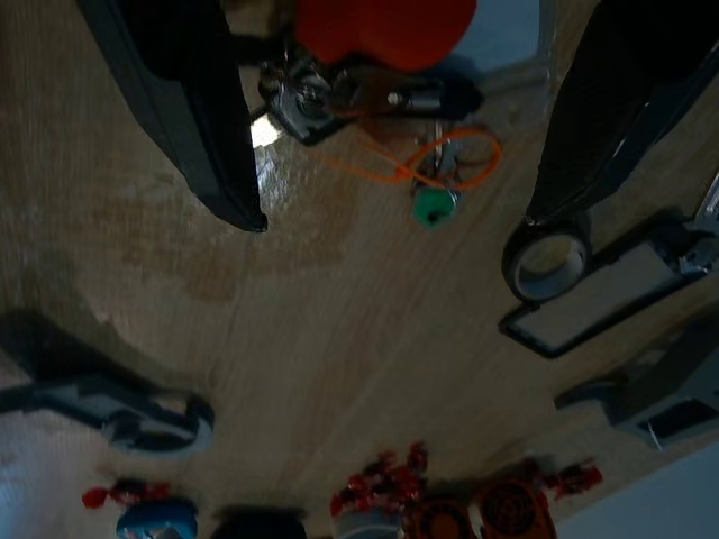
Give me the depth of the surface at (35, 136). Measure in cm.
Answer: 15.5
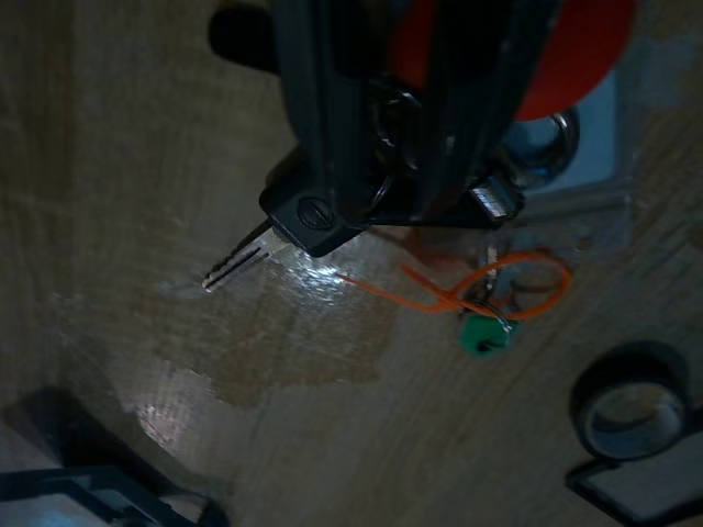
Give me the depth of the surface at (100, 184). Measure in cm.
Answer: 14.7
